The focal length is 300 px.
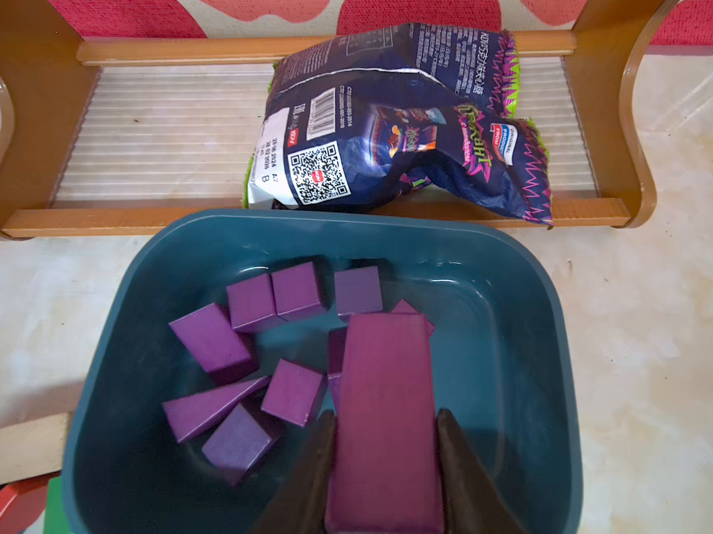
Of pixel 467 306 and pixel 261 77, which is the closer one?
pixel 467 306

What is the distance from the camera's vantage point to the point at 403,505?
0.07m

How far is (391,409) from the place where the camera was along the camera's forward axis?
0.284 ft

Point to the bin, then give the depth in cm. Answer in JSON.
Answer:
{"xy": [530, 323], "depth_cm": 17.3}

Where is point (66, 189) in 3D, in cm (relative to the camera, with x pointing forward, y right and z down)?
(28.4, -25.2, -6.4)

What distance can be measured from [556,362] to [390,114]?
16.0 centimetres

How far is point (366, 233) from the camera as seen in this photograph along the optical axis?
0.613 feet

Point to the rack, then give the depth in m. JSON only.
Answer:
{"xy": [36, 139], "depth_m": 0.267}

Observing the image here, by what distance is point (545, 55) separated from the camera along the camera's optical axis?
0.27 metres

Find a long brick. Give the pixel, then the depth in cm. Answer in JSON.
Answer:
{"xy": [386, 361], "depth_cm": 9.6}

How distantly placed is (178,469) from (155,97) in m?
0.31

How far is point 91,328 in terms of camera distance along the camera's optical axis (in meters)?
0.25

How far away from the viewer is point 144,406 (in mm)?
191

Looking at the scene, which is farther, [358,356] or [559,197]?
[559,197]

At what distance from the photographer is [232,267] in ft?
0.75

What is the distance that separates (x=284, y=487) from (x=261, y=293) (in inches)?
5.78

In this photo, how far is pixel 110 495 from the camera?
0.530ft

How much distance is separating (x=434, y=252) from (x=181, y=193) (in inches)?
8.81

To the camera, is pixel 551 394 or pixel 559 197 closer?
pixel 551 394

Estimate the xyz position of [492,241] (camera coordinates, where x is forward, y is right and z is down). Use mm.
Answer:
(171, 81, -14)
